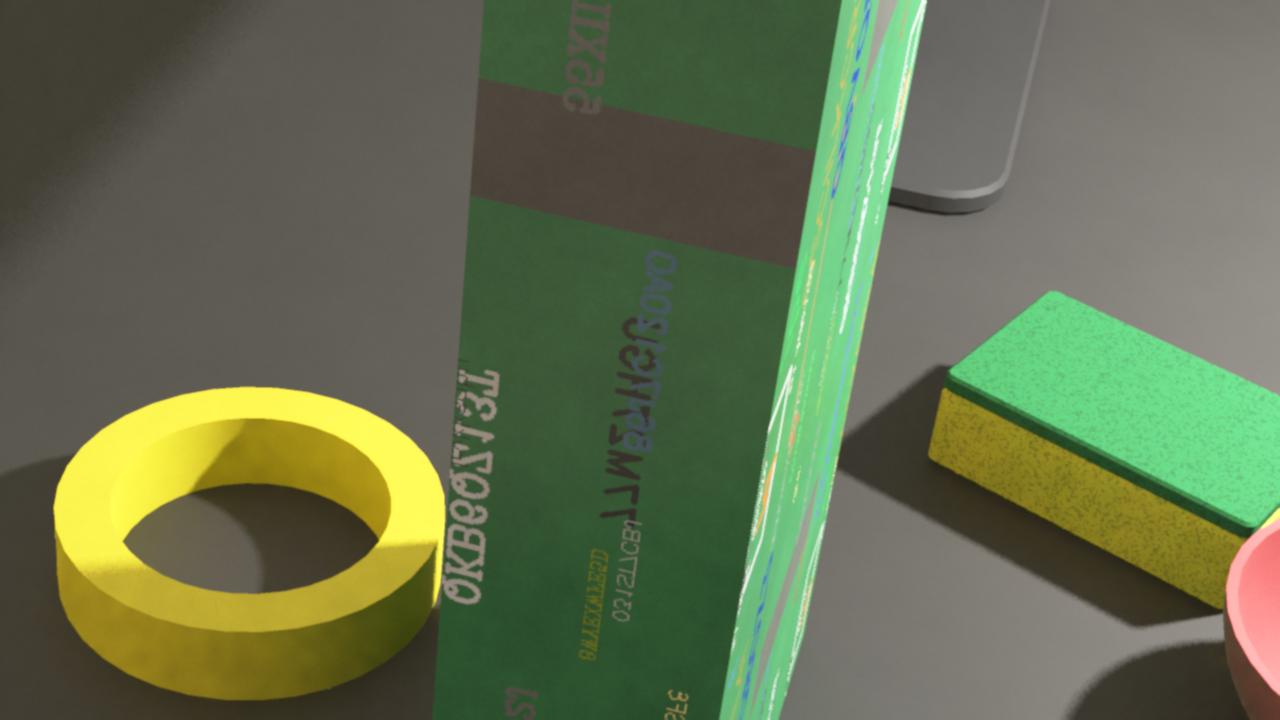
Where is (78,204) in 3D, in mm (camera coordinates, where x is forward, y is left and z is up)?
(789, 191, 53)

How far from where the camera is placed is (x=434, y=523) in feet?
2.081

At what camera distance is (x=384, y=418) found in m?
0.710

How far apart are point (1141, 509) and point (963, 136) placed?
23.5 cm

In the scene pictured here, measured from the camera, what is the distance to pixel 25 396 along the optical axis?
0.700 m

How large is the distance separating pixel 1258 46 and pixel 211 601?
571 millimetres

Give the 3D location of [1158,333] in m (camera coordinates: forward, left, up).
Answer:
(0.794, -0.178, 0.009)

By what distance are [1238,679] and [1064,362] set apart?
13.9cm

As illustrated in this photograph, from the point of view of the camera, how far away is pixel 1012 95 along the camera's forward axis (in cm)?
90.3

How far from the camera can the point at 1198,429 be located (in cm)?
69.1

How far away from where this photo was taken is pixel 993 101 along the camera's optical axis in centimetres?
89.8

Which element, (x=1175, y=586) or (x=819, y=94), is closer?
(x=819, y=94)

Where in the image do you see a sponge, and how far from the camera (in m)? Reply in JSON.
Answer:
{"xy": [1116, 440], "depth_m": 0.682}

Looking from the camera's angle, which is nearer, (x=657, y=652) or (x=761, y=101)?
(x=761, y=101)

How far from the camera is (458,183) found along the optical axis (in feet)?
2.711

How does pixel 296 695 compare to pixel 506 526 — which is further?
pixel 296 695

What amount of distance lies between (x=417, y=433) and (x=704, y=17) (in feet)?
1.233

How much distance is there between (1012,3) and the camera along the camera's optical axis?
97.0cm
